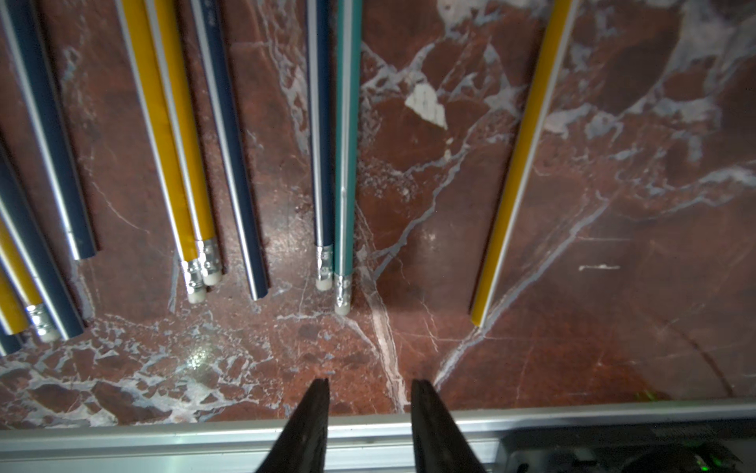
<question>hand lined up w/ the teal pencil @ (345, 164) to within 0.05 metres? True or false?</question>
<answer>False.</answer>
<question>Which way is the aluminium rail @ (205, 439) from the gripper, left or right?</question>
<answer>Left, no doubt.</answer>
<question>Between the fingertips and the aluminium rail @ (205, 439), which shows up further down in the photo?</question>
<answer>In the photo, the aluminium rail @ (205, 439) appears further down.</answer>
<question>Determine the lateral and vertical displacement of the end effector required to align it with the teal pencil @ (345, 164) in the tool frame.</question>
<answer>Shift 0.9 centimetres to the left and 6.8 centimetres up.</answer>
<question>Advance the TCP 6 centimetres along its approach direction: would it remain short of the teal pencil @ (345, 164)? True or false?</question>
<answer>False.</answer>
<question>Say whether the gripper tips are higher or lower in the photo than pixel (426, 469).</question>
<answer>The gripper tips are higher in the photo.</answer>
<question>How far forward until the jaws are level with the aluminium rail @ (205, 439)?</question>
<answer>That'd be 2.8 centimetres.</answer>
